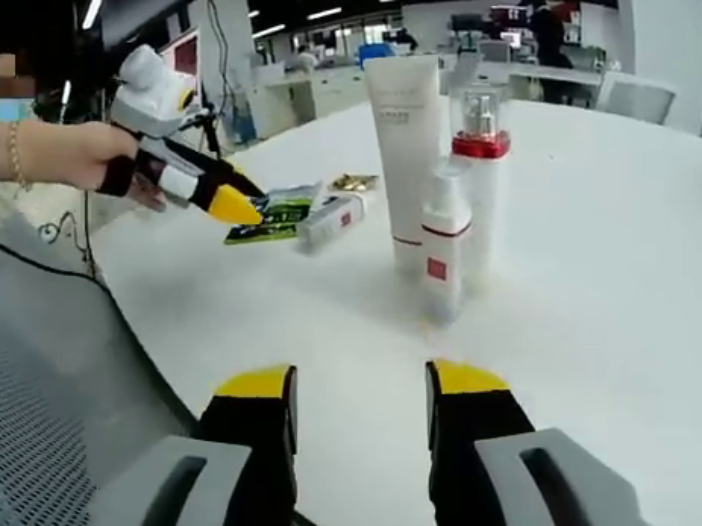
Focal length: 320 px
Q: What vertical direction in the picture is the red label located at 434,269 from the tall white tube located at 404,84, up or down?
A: down
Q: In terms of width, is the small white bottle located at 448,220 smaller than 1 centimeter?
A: no
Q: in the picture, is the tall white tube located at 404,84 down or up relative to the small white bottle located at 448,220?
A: up
